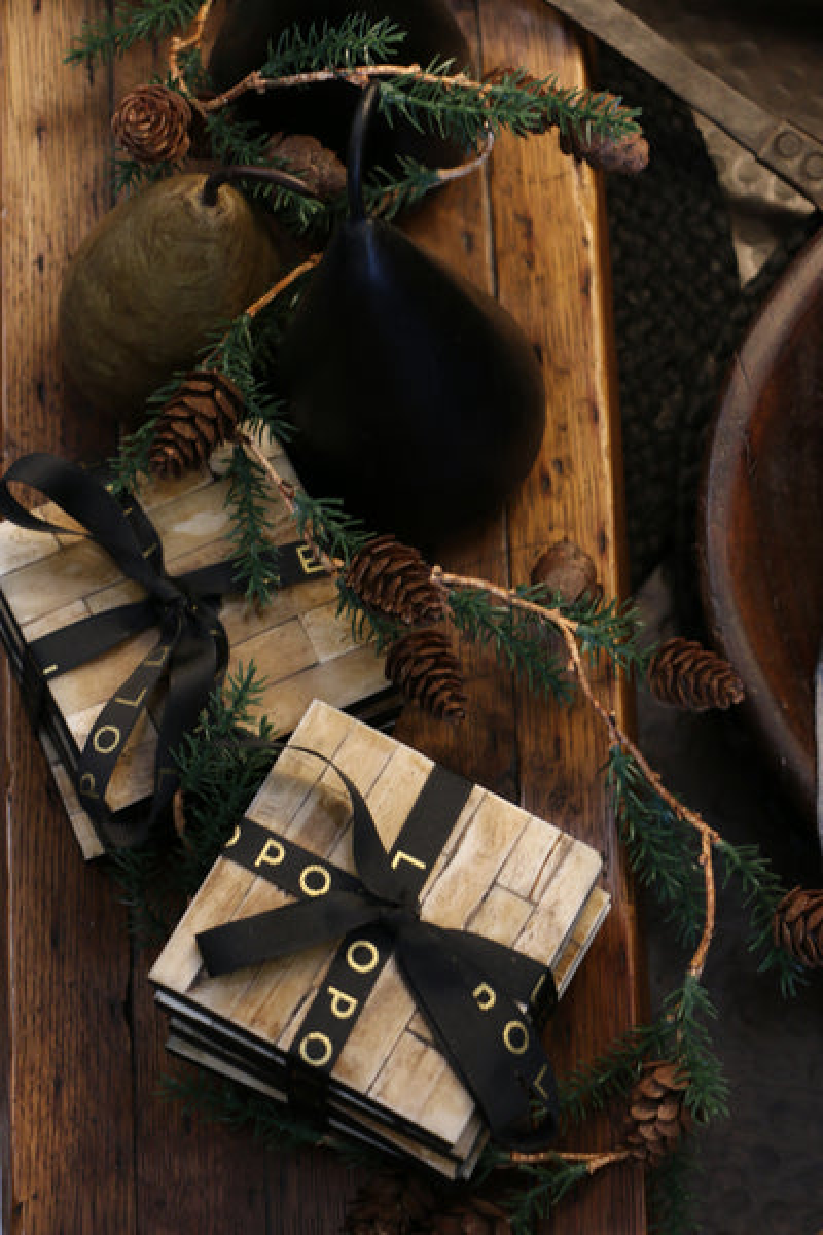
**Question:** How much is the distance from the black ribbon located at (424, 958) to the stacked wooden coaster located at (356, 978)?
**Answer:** 2.0 cm

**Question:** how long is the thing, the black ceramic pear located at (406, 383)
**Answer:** 12.8 cm

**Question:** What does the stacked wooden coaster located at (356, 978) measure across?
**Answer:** 9.9 cm

